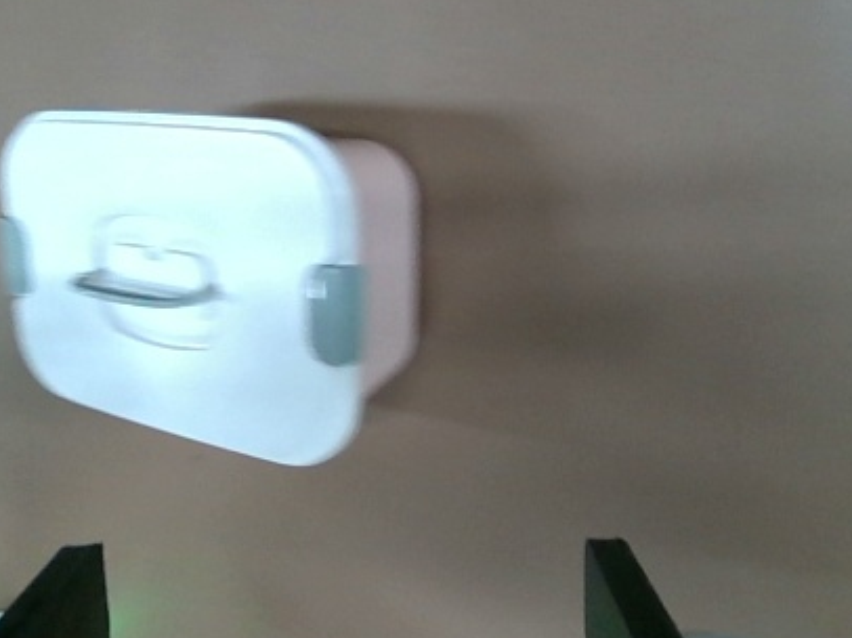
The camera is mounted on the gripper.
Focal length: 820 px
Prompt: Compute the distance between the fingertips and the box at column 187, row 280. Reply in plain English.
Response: The gap from the gripper tips to the box is around 43.6 cm.

